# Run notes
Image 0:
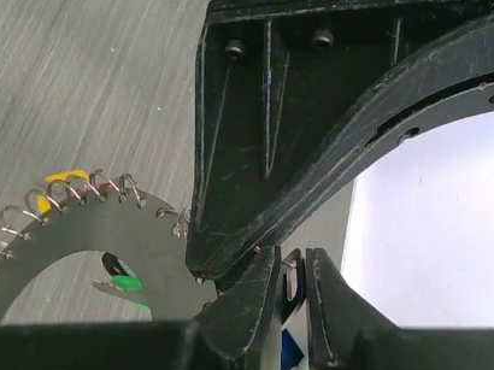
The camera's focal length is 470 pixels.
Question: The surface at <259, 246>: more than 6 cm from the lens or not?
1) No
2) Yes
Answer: 2) Yes

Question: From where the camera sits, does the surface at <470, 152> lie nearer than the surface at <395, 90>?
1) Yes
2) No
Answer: 2) No

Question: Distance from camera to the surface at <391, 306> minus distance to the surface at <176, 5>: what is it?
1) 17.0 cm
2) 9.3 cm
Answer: 1) 17.0 cm

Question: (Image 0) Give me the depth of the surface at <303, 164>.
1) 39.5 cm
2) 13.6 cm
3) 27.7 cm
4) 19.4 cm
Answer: 2) 13.6 cm

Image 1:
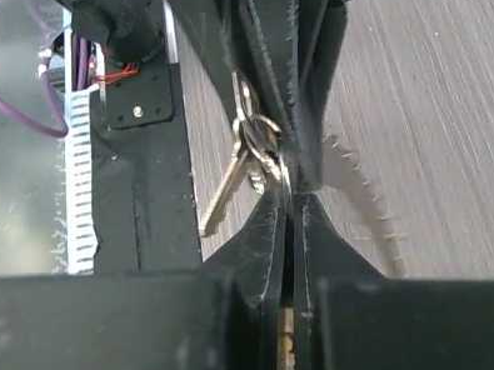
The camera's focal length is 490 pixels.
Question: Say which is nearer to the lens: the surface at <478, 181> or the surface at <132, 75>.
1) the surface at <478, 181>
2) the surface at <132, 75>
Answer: 1) the surface at <478, 181>

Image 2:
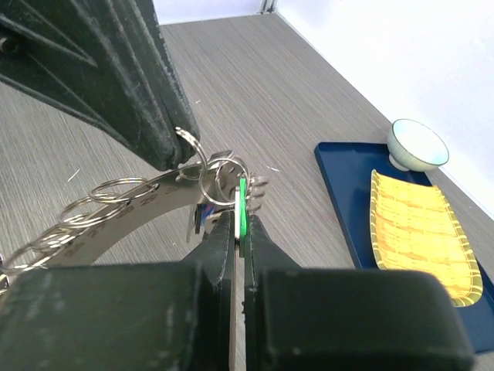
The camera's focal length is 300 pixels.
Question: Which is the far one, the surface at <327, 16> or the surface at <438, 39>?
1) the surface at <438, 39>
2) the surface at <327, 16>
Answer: 2) the surface at <327, 16>

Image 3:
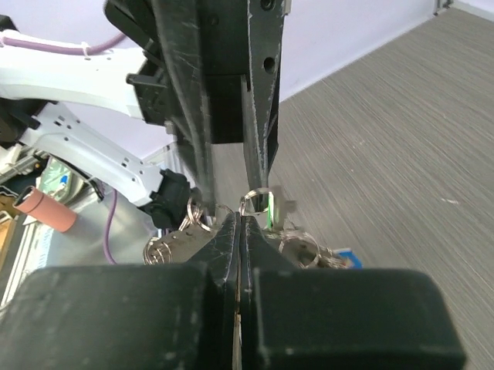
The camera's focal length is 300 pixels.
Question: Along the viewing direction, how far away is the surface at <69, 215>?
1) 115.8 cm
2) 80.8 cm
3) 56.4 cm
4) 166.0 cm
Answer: 2) 80.8 cm

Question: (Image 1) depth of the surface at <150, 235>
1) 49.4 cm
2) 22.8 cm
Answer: 1) 49.4 cm

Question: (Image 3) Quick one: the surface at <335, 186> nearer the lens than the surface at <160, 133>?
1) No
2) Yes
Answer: 2) Yes

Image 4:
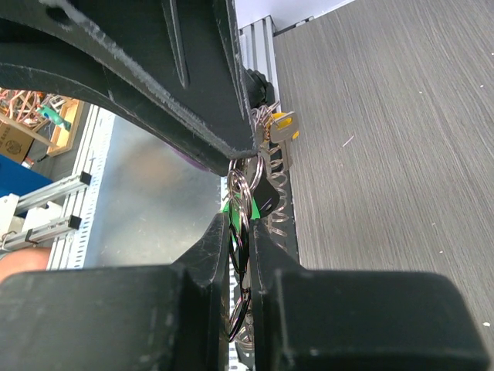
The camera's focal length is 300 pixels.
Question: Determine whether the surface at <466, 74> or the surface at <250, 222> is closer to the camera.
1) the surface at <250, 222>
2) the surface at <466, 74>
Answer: 1) the surface at <250, 222>

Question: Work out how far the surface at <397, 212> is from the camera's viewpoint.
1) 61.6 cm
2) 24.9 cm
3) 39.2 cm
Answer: 3) 39.2 cm

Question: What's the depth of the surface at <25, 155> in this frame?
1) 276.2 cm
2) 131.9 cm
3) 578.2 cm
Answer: 1) 276.2 cm

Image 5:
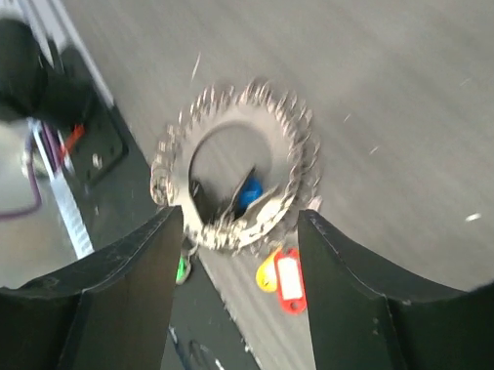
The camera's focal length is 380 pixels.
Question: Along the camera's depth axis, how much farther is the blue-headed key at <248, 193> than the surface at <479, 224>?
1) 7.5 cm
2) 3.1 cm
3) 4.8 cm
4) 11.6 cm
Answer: 1) 7.5 cm

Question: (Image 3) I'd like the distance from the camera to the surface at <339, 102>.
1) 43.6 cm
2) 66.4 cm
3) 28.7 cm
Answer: 2) 66.4 cm

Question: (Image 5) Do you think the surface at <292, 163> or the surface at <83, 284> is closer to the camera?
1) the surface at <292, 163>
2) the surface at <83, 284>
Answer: 2) the surface at <83, 284>

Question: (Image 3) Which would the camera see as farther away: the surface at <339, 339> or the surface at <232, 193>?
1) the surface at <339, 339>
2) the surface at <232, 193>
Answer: 2) the surface at <232, 193>

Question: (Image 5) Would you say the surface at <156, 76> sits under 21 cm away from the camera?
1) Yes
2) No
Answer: 2) No

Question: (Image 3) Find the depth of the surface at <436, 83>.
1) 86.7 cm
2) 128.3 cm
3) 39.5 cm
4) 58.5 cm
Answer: 4) 58.5 cm

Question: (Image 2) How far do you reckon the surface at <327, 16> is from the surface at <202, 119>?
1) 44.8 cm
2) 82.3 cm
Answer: 1) 44.8 cm

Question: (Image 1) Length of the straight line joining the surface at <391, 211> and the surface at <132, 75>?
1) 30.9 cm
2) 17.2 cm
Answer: 1) 30.9 cm

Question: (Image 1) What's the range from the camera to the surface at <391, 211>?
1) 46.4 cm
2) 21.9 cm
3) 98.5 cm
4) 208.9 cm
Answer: 1) 46.4 cm

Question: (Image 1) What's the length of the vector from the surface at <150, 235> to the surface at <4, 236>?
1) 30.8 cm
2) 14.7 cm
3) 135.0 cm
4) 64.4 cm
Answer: 2) 14.7 cm

